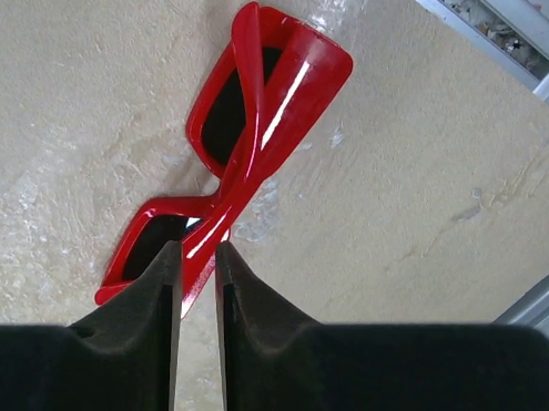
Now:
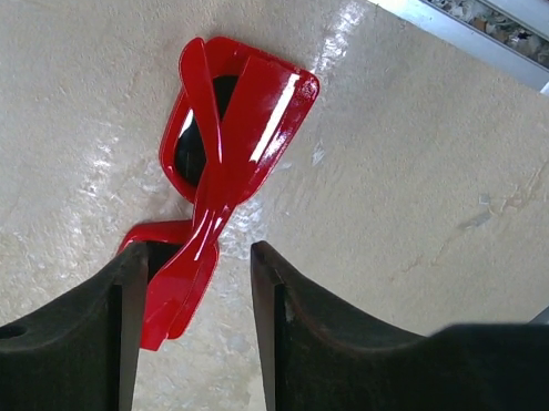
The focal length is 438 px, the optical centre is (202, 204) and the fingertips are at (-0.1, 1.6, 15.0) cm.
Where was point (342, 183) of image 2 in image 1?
[355, 168]
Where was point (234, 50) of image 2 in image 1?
[282, 21]
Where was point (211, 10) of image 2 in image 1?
out of view
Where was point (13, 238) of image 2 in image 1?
[18, 206]
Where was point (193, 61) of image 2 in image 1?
[245, 27]
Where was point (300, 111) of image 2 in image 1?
[331, 92]
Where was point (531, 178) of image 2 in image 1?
[518, 176]
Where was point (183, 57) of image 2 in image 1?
[235, 20]
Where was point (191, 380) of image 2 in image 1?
[180, 371]
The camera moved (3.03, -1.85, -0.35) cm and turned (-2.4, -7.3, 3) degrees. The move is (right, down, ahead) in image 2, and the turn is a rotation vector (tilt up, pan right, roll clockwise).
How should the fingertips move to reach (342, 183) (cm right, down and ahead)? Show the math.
In image 1: (355, 168)
Lens distortion: small
With the camera's turn undone = (355, 168) rotated by (2.4, 7.3, -3) degrees = (419, 137)
Shift in x = 419 - 342 = 77 px
Pixels from centre = 419 - 202 = 217 px
Depth = (focal length × move right - pixels from centre × move ahead) / shift = (438 × 3.03 - 217 × (-0.35)) / 77 = (1327.14 - (-75.95)) / 77 = 1403.09 / 77 = 18.2 cm
Right of the camera = (x - centre x) × depth / focal length = (342 - 202) × 18.2 / 438 = 5.8 cm
Down from the camera = (y - centre y) × depth / focal length = (183 - 204) × 18.2 / 438 = -0.9 cm
From the fingertips = (right, down, depth) - fingertips = (5.8, -0.9, 18.2) - (-0.1, 1.6, 15.0) = (5.9, -2.5, 3.2) cm
If I closed now, would that point be between the fingertips? no
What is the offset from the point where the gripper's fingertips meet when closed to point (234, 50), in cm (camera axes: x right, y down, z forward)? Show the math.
In image 1: (282, 21)
Lens distortion: small
With the camera's turn undone = (282, 21) rotated by (2.4, 7.3, -3) degrees = (333, -13)
Shift in x = 333 - 234 = 99 px
Pixels from centre = 333 - 202 = 131 px
Depth = (focal length × move right - pixels from centre × move ahead) / shift = (438 × 3.03 - 131 × (-0.35)) / 99 = (1327.14 - (-45.85)) / 99 = 1372.99 / 99 = 13.9 cm
Right of the camera = (x - centre x) × depth / focal length = (234 - 202) × 13.9 / 438 = 1.0 cm
Down from the camera = (y - centre y) × depth / focal length = (50 - 204) × 13.9 / 438 = -4.9 cm
From the fingertips = (right, down, depth) - fingertips = (1.0, -4.9, 13.9) - (-0.1, 1.6, 15.0) = (1.1, -6.5, -1.1) cm
If I closed now, would that point be between the fingertips? no
